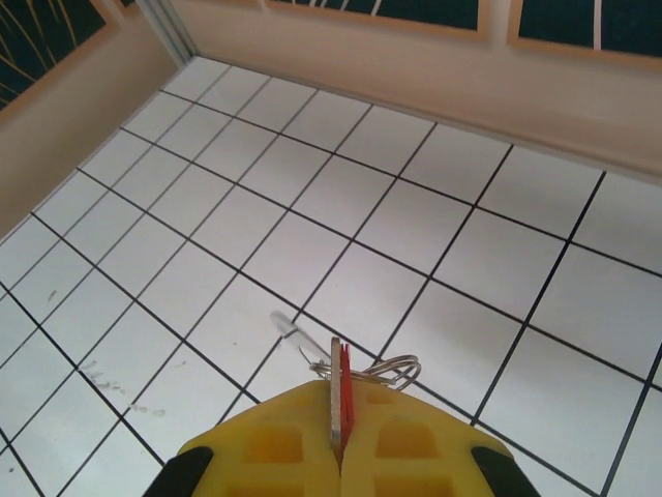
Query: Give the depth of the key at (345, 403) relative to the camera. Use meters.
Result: 0.074 m
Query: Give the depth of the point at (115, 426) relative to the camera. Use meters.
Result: 0.430 m
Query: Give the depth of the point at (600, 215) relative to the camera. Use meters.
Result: 0.410 m
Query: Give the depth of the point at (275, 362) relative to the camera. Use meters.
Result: 0.420 m
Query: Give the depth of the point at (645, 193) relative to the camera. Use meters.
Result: 0.410 m
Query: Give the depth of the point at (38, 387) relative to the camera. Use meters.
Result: 0.480 m
